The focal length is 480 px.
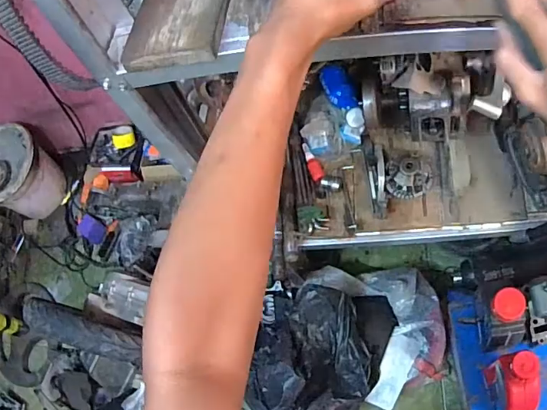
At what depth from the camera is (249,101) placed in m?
0.328

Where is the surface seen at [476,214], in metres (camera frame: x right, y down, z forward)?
(0.397, 0.021, 0.874)

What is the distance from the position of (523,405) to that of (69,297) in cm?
155.2

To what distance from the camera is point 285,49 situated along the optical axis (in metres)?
0.332

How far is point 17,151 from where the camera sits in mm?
1566

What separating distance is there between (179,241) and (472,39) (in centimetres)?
31.5

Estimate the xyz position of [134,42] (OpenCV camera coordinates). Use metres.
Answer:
(-0.150, -0.163, 0.455)

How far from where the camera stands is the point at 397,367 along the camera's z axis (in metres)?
1.105

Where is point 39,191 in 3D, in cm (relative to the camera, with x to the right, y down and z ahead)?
(-90.7, -4.4, 166.1)

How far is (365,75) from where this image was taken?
0.880 metres

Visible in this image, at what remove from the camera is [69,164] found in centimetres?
187.0

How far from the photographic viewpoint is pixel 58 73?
431mm

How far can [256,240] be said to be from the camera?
331 mm

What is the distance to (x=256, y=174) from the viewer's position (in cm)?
32.8
